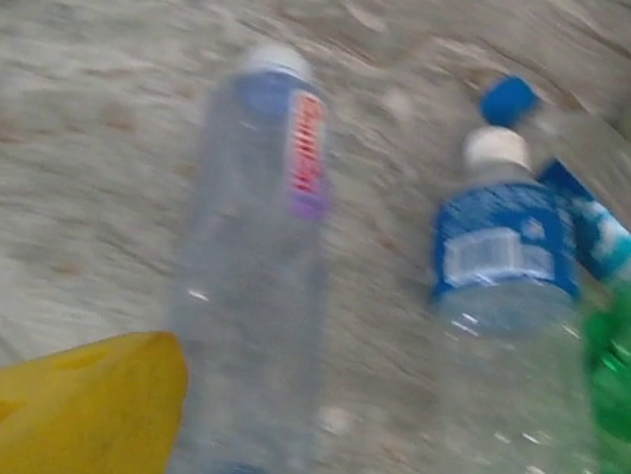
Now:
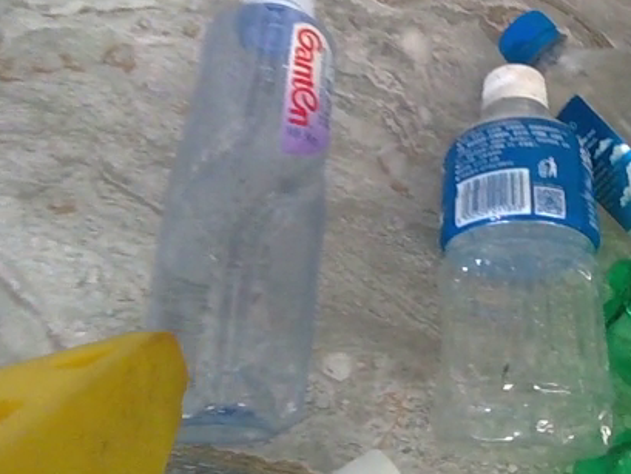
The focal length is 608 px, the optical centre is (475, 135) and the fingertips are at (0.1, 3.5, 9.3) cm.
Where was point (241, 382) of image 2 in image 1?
[247, 440]
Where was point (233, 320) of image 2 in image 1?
[240, 379]
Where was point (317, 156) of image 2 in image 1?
[319, 220]
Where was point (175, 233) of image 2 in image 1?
[183, 296]
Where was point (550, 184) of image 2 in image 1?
[536, 245]
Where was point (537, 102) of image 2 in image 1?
[520, 165]
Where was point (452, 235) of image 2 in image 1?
[442, 291]
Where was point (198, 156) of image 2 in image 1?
[207, 221]
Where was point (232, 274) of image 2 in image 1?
[241, 334]
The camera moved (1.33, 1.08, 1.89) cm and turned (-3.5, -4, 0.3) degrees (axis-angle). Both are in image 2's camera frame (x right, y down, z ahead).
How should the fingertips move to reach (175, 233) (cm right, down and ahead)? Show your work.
In image 1: (183, 296)
Lens distortion: small
Corrected for the turn = (183, 296) rotated by (3.5, 4, -0.3) degrees = (238, 254)
Shift in x = 238 - 175 = 63 px
Pixels from centre = 238 - 475 = -237 px
Depth = (focal length * move right - pixels from centre * move ahead) / shift = (608 * 1.33 - (-237) * 1.89) / 63 = (808.64 - (-447.93)) / 63 = 1256.57 / 63 = 19.9 cm
Right of the camera ~ -9.9 cm
Down from the camera ~ 3.3 cm
Offset = (right, down, depth) - fingertips = (-9.9, 3.3, 19.9) - (0.1, 3.5, 9.3) = (-10.0, -0.2, 10.6) cm
Between the fingers? no
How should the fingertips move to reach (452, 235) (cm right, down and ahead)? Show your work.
In image 1: (442, 291)
Lens distortion: small
Corrected for the turn = (442, 291) rotated by (3.5, 4, -0.3) degrees = (485, 252)
Shift in x = 485 - 452 = 33 px
Pixels from centre = 485 - 475 = 10 px
Depth = (focal length * move right - pixels from centre * move ahead) / shift = (608 * 1.33 - 10 * 1.89) / 33 = (808.64 - 18.9) / 33 = 789.74 / 33 = 23.9 cm
Right of the camera = (x - centre x) * depth / focal length = (452 - 475) * 23.9 / 608 = -0.9 cm
Down from the camera = (y - centre y) * depth / focal length = (235 - 135) * 23.9 / 608 = 3.9 cm
Offset = (right, down, depth) - fingertips = (-0.9, 3.9, 23.9) - (0.1, 3.5, 9.3) = (-1.0, 0.4, 14.6) cm
Between the fingers? no
